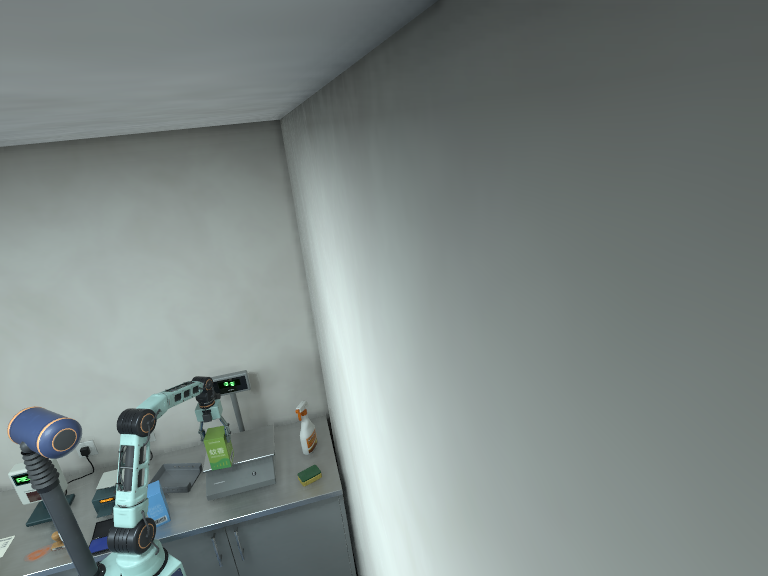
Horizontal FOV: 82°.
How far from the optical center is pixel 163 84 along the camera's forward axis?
36.0 cm

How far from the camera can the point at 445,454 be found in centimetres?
29.5

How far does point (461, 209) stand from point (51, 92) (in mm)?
342

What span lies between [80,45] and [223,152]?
1860mm

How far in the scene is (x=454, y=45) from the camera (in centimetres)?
17.6

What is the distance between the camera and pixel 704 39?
0.079 m

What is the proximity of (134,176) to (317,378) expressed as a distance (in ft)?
4.216

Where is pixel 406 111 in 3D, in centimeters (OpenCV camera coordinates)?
(1.3, -9.9, 24.8)

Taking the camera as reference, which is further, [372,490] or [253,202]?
[253,202]

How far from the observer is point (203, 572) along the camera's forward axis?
1955 mm

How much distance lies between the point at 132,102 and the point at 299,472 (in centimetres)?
186.6

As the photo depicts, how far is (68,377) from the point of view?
2.049 metres

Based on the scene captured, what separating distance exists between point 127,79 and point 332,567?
2.361m

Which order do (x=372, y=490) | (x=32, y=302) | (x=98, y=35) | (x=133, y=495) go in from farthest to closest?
(x=32, y=302)
(x=133, y=495)
(x=372, y=490)
(x=98, y=35)

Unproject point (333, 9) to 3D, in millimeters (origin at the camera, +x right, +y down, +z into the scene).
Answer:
(-21, -114, 180)

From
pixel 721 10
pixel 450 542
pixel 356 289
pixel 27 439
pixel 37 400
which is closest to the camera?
pixel 721 10

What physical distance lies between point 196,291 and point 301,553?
131.5 centimetres

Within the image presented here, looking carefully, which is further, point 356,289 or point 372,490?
point 372,490

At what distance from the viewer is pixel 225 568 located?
6.490 ft

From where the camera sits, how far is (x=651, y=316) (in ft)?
0.337

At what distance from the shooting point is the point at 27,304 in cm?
190.8

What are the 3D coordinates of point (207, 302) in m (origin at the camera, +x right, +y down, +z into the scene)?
(-0.836, 0.069, 2.098)

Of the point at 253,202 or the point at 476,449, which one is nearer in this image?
the point at 476,449
